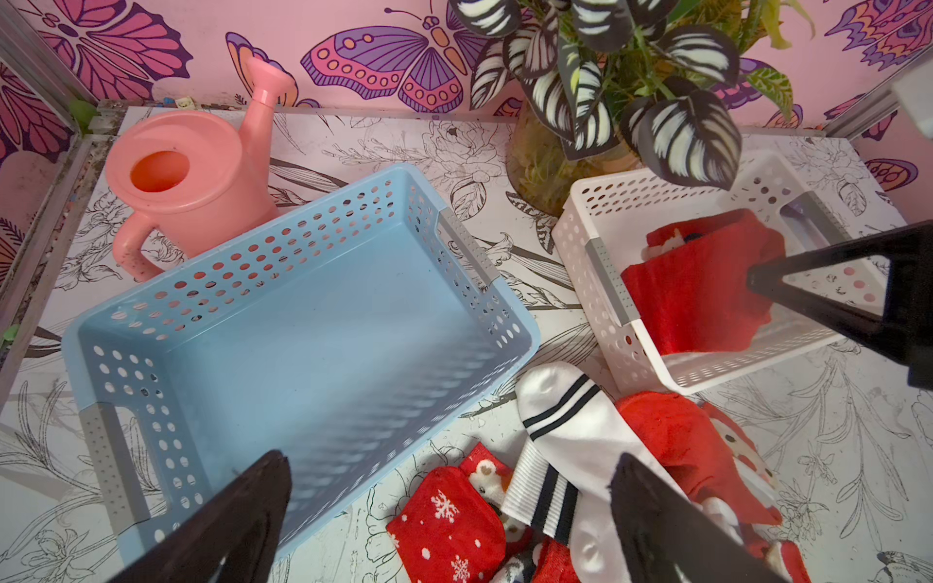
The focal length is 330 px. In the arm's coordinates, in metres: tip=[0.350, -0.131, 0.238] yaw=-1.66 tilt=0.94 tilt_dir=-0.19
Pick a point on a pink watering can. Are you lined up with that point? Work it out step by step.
Pink watering can: pixel (186, 171)
Going straight down, the gripper lands at: (418, 464)
Gap right in the image ≈ -0.200 m
Gap up in the image ≈ 0.200 m
Image right, in the arm's axes = (cos(yaw), sin(yaw)) = (cos(-1.66), sin(-1.66)) = (-0.089, -0.996)
Image up, in the arm's axes = (-sin(yaw), cos(yaw)) = (0.996, -0.089)
Move = gap right × image right + gap up × image up = -0.200 × (-0.089, -0.996) + 0.200 × (0.996, -0.089) = (0.217, 0.181) m
Target = tip + move = (0.350, -0.131) + (0.217, 0.181) = (0.567, 0.050) m
Distance to move = √(0.217² + 0.181²) = 0.283 m
Lined up (within 0.02 m)? 0.283 ≥ 0.02, so no
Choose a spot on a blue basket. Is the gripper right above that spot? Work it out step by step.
Blue basket: pixel (325, 336)
Going straight down, the gripper lands at: (418, 464)
Gap right in the image ≈ -0.097 m
Gap up in the image ≈ 0.108 m
Image right, in the arm's axes = (cos(yaw), sin(yaw)) = (cos(-1.66), sin(-1.66)) = (-0.089, -0.996)
Image up, in the arm's axes = (-sin(yaw), cos(yaw)) = (0.996, -0.089)
Move = gap right × image right + gap up × image up = -0.097 × (-0.089, -0.996) + 0.108 × (0.996, -0.089) = (0.116, 0.087) m
Target = tip + move = (0.350, -0.131) + (0.116, 0.087) = (0.466, -0.044) m
Distance to move = √(0.116² + 0.087²) = 0.145 m
Lined up (within 0.02 m)? 0.145 ≥ 0.02, so no
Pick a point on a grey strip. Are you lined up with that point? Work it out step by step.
Grey strip: pixel (121, 492)
Going straight down, the gripper lands at: (418, 464)
Gap right in the image ≈ -0.182 m
Gap up in the image ≈ -0.013 m
Image right, in the arm's axes = (cos(yaw), sin(yaw)) = (cos(-1.66), sin(-1.66)) = (-0.089, -0.996)
Image up, in the arm's axes = (-sin(yaw), cos(yaw)) = (0.996, -0.089)
Move = gap right × image right + gap up × image up = -0.182 × (-0.089, -0.996) + (-0.013) × (0.996, -0.089) = (0.003, 0.182) m
Target = tip + move = (0.350, -0.131) + (0.003, 0.182) = (0.353, 0.051) m
Distance to move = √(0.003² + 0.182²) = 0.182 m
Lined up (within 0.02 m)? 0.182 ≥ 0.02, so no
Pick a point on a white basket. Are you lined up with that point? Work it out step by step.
White basket: pixel (617, 207)
Going straight down, the gripper lands at: (418, 464)
Gap right in the image ≈ 0.235 m
Gap up in the image ≈ 0.264 m
Image right, in the arm's axes = (cos(yaw), sin(yaw)) = (cos(-1.66), sin(-1.66)) = (-0.089, -0.996)
Image up, in the arm's axes = (-sin(yaw), cos(yaw)) = (0.996, -0.089)
Move = gap right × image right + gap up × image up = 0.235 × (-0.089, -0.996) + 0.264 × (0.996, -0.089) = (0.242, -0.258) m
Target = tip + move = (0.350, -0.131) + (0.242, -0.258) = (0.592, -0.389) m
Distance to move = √(0.242² + (-0.258)²) = 0.354 m
Lined up (within 0.02 m)? 0.354 ≥ 0.02, so no
